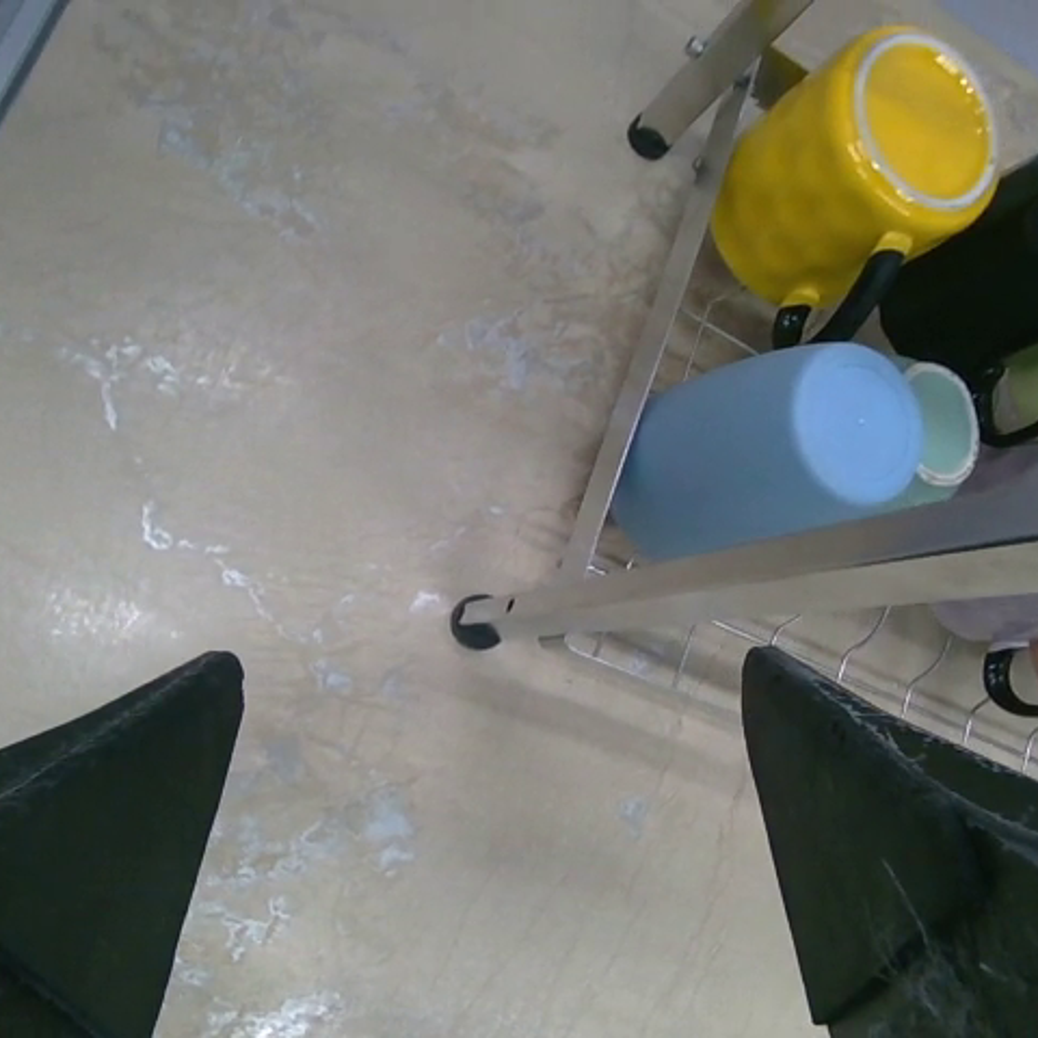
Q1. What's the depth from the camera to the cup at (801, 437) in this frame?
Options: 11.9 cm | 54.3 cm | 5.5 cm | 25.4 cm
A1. 25.4 cm

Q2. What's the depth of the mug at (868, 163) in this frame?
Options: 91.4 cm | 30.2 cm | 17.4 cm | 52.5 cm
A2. 30.2 cm

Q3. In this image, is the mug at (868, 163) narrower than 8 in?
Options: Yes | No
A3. Yes

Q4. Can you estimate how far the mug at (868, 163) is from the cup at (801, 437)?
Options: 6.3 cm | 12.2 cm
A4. 12.2 cm

